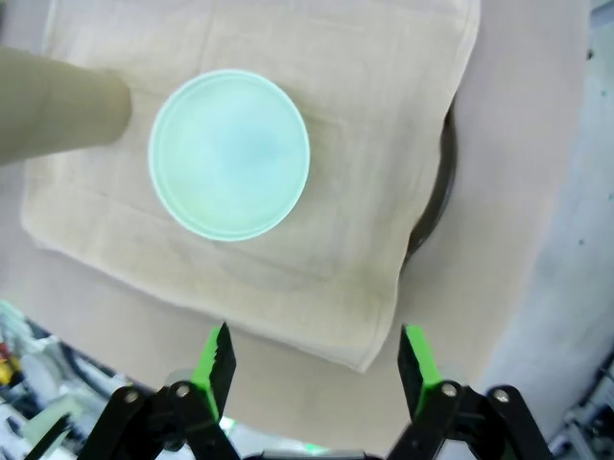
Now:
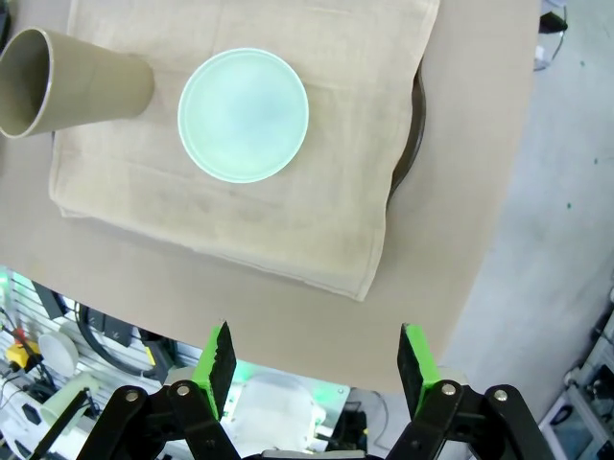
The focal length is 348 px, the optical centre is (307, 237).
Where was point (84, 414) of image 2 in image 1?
[67, 437]
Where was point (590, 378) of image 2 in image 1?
[591, 417]
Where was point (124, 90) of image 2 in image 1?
[91, 117]
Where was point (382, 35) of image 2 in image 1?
[406, 61]
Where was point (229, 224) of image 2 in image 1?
[212, 280]
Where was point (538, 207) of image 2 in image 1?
[551, 243]
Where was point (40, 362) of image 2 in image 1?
[24, 380]
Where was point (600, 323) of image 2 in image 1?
[605, 362]
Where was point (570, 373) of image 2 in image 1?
[571, 411]
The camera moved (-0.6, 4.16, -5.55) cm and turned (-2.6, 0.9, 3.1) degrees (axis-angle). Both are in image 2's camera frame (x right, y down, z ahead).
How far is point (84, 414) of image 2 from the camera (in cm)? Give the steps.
Match in image 1: (67, 437)
Lens distortion: too large to triangulate
Depth by eye ≈ 65.9 cm
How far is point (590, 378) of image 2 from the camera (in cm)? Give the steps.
Match in image 1: (591, 417)
Lens distortion: too large to triangulate
Depth by eye ≈ 127.0 cm
